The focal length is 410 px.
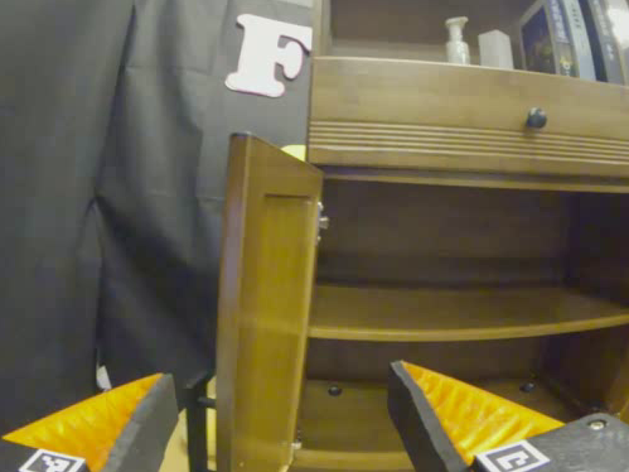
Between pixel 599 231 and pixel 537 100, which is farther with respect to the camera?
pixel 599 231

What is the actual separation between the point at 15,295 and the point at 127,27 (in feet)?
3.214

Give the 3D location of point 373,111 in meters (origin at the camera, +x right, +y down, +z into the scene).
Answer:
(0.078, -0.176, 0.485)

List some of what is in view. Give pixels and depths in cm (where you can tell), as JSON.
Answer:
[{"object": "shelf", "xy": [468, 313], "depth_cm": 62.7}, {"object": "brown wooden shoe cabinet", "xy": [490, 130], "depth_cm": 47.7}, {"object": "small bottle", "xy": [455, 42]}]

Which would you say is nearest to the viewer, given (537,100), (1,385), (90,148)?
(537,100)

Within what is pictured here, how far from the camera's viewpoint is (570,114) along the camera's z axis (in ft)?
1.524

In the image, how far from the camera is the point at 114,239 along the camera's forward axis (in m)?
1.010

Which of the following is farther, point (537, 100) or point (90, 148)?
point (90, 148)

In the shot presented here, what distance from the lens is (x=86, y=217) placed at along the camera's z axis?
3.101ft

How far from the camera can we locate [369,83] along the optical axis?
0.483 meters

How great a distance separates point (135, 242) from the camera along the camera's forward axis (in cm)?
101.6

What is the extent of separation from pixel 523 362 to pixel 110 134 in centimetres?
130.9

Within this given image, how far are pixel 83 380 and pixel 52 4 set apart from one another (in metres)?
1.163

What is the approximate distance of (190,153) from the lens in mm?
1029

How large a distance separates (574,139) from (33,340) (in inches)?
45.30

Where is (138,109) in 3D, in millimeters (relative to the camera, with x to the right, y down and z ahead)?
(-499, -396, 1006)

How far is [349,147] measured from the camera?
0.488 m

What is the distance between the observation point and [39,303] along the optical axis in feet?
2.605
